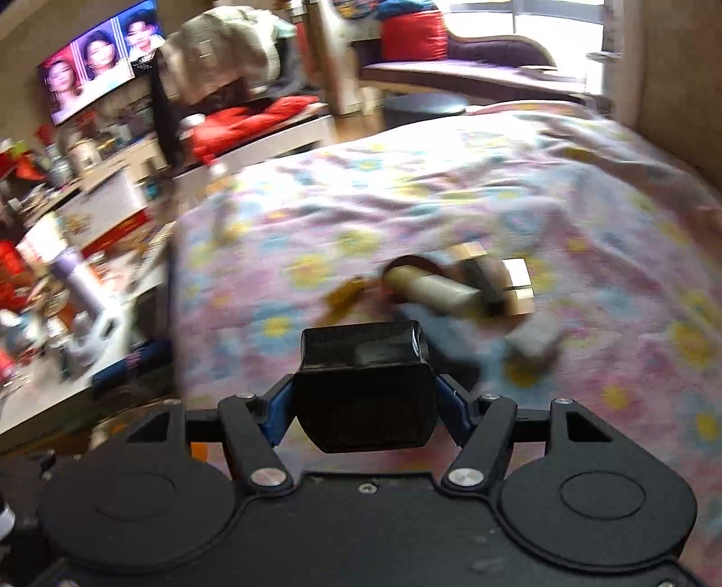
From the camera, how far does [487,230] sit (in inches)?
14.10

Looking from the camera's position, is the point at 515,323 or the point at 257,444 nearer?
the point at 257,444

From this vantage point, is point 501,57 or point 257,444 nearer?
point 257,444

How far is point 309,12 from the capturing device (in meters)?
1.749

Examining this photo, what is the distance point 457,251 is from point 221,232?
366 millimetres

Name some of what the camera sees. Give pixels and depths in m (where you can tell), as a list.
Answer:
- white block [533,339]: 0.256 m
- gold-edged box [517,282]: 0.288 m
- TV [99,59]
- cream cylinder [429,287]: 0.285 m

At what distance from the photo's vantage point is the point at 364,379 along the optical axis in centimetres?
12.0

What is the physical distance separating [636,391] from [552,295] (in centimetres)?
12.2

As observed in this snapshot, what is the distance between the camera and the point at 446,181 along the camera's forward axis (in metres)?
0.483

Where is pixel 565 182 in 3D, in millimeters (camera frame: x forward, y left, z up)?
(399, -279, 165)

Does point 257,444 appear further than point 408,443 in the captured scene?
No

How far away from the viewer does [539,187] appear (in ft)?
1.351

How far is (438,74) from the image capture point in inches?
54.55

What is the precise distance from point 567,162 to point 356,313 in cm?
42.5

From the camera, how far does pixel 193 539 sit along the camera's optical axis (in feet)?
0.121

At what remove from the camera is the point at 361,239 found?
40.0 centimetres

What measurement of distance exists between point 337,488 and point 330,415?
71 millimetres

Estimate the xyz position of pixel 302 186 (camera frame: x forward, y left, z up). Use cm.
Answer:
(58.3, 12.1, 20.4)
